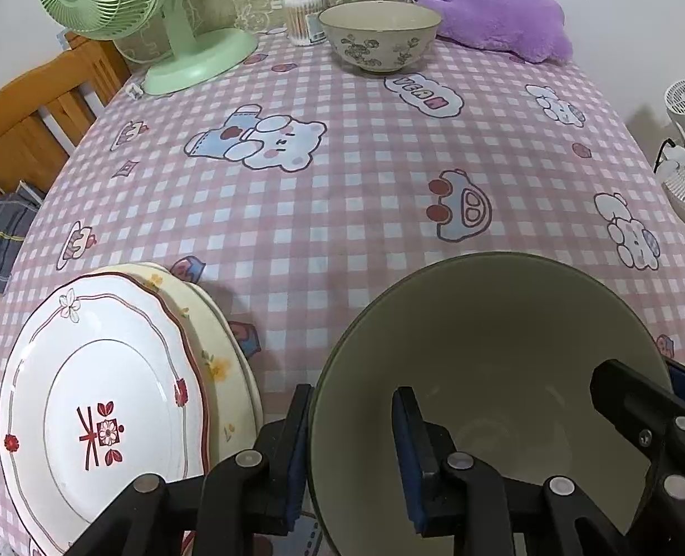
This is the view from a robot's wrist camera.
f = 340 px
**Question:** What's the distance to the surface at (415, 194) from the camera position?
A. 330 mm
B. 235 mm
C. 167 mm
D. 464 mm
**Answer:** B

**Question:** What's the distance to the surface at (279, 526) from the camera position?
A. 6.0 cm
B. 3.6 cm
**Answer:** A

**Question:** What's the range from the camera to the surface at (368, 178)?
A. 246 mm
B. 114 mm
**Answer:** A

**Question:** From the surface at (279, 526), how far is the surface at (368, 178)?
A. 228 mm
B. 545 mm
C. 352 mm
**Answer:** A

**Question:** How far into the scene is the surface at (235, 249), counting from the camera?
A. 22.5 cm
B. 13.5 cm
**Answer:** A

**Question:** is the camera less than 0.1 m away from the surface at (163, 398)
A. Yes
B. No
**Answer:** B

